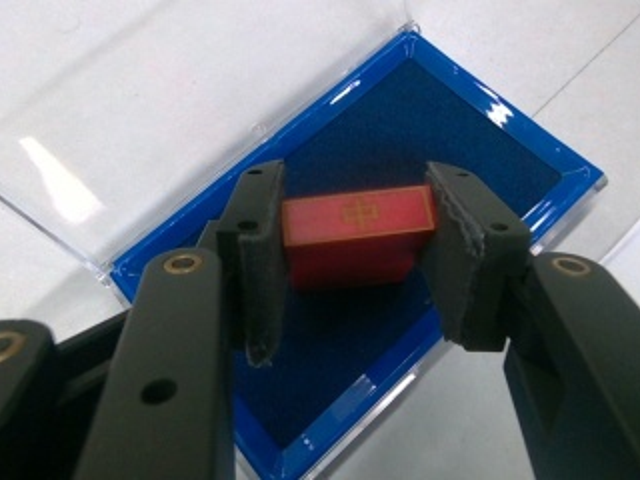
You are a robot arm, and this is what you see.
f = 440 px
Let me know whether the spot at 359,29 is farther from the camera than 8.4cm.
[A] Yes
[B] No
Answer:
A
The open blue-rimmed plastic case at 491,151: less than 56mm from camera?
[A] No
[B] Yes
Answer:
A
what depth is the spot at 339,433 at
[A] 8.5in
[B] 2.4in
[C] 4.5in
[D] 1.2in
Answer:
C
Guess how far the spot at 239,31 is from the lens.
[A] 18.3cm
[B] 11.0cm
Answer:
A
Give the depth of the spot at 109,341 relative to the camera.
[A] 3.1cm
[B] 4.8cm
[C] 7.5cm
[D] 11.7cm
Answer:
C
